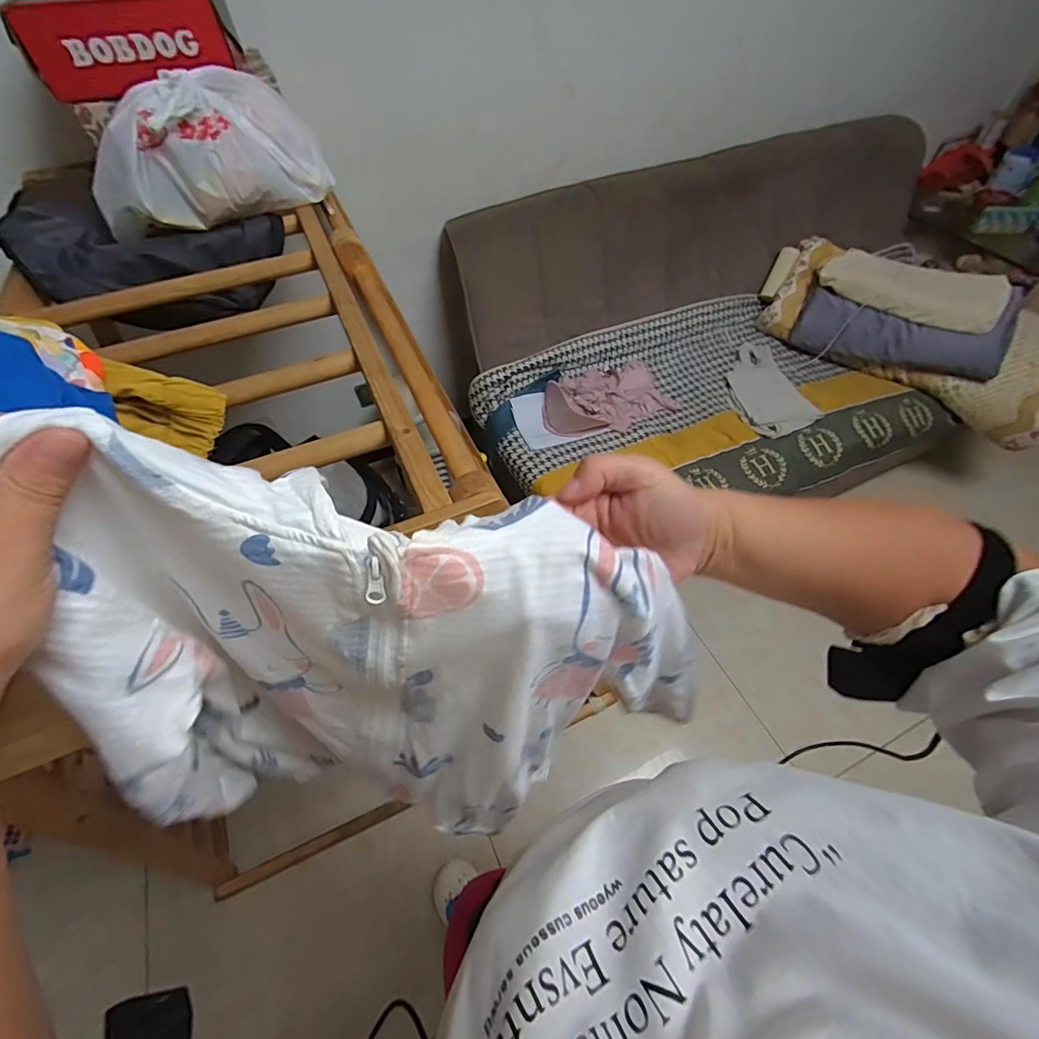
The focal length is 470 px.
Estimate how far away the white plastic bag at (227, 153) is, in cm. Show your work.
Edge pixels: (93, 177), (334, 179)
Actual size ≈ 38.0 cm
Apparent size = sqrt((334 - 93)^2 + (179 - 177)^2) = 241 px
Distance = focal length * actual size / apparent size = 470 * 38.0 / 241 = 74.1 cm
